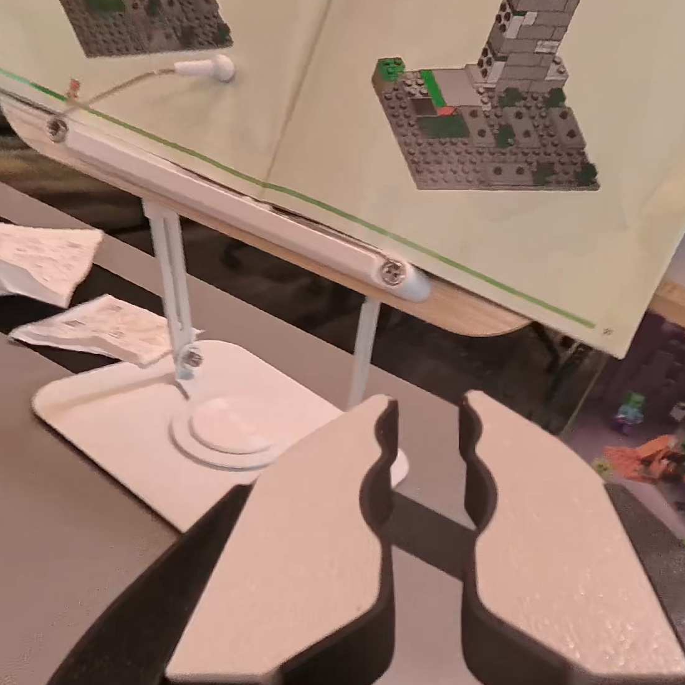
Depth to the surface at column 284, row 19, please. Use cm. 27.9 cm
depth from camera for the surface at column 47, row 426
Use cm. 35.9 cm
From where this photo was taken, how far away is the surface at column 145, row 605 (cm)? 7.2 cm
